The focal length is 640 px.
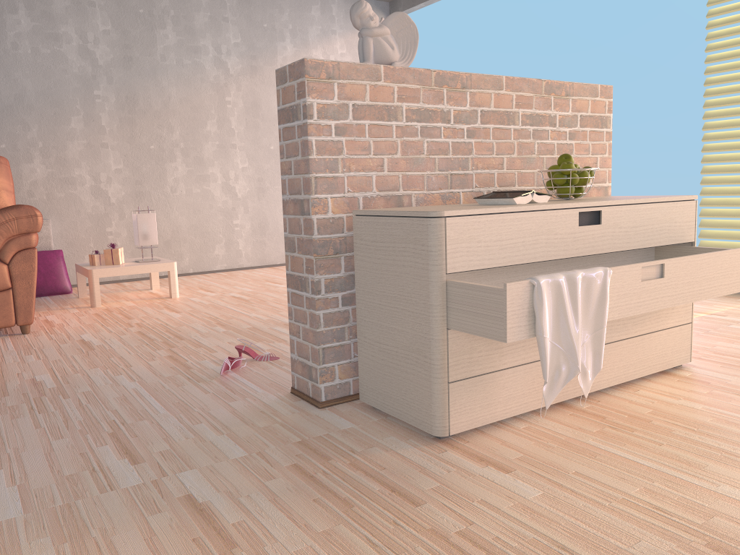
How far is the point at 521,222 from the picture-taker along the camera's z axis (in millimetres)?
1763

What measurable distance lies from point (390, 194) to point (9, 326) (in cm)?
225

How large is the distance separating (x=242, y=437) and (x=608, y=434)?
100 centimetres

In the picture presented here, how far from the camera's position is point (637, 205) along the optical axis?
2.04 m

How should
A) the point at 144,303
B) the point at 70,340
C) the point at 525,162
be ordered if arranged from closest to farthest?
the point at 525,162 < the point at 70,340 < the point at 144,303

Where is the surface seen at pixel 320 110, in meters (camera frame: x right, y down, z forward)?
(-0.15, -0.50, 1.90)

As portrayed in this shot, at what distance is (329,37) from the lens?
5944 mm

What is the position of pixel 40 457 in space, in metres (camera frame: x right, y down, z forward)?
(-0.87, 0.48, 1.70)

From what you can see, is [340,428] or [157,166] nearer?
[340,428]

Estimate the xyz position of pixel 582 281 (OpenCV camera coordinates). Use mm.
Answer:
(528, 10, 1596)

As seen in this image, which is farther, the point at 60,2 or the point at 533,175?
the point at 60,2

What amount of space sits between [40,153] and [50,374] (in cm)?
285

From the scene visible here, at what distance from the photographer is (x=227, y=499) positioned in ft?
4.68

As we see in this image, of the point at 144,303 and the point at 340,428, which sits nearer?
the point at 340,428

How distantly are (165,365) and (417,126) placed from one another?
1.38 metres

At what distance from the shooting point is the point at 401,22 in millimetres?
2089

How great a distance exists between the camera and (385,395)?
6.16 ft

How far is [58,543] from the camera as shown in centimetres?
127

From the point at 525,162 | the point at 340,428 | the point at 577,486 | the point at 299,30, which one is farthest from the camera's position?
the point at 299,30

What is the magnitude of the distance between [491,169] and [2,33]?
158 inches

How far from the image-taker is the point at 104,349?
9.46 ft

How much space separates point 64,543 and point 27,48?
4.43 meters

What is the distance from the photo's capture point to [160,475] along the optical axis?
1.56 meters
